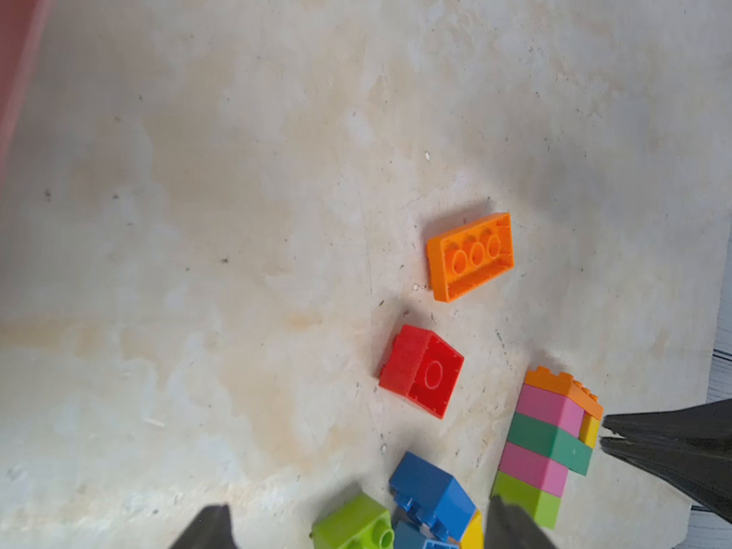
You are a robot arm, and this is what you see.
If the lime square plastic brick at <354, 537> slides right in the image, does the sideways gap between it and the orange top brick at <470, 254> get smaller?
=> Yes.
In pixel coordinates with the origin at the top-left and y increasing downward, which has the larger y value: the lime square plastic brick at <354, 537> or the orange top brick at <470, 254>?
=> The lime square plastic brick.
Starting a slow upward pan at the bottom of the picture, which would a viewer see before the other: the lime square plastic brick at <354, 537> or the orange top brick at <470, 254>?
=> The lime square plastic brick.
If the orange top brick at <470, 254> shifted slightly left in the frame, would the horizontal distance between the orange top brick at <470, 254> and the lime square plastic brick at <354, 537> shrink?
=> Yes.
